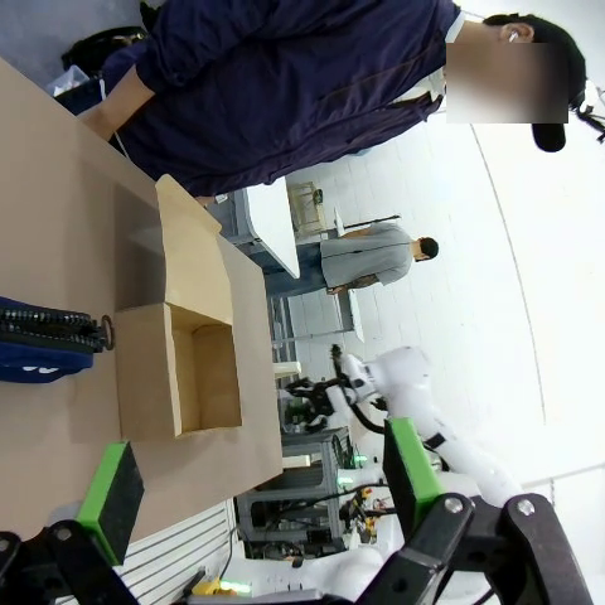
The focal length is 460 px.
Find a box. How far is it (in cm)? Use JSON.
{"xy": [172, 383], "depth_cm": 58.1}
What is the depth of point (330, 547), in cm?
255.2
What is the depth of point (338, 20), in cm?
61.0
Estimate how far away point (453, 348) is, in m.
4.042
